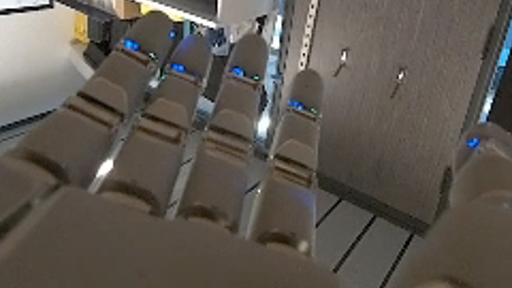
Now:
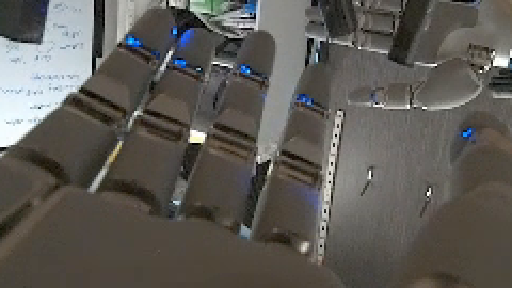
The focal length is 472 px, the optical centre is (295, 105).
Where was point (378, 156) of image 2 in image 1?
[353, 38]
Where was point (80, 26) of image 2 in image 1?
out of view
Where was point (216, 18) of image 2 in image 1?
out of view
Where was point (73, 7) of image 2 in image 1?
out of view
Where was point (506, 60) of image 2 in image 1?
out of view
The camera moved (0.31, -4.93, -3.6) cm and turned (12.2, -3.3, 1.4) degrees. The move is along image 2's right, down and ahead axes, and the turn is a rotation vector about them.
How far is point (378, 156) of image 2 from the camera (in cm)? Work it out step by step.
In image 1: (353, 38)
Lens distortion: small, but non-square pixels can throw off triangulation
Depth by eye ≈ 220.4 cm
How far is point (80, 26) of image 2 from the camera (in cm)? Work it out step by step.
In image 1: out of view, so can't triangulate
Depth by eye ≈ 213.8 cm
